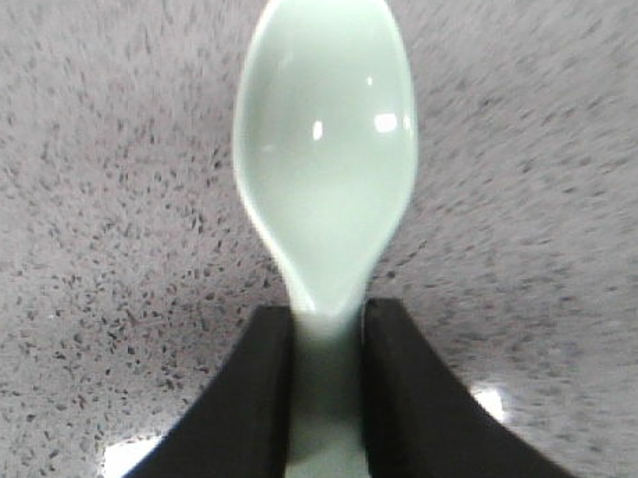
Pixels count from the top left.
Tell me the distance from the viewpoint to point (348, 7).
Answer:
0.134 m.
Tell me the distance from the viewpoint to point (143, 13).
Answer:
0.245 m.
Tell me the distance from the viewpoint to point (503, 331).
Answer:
0.238 m.
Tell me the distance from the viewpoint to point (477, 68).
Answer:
0.245 m.
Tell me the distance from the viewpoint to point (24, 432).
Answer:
0.234 m.
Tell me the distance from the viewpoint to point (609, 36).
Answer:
0.246 m.
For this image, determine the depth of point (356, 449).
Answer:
0.131 m.
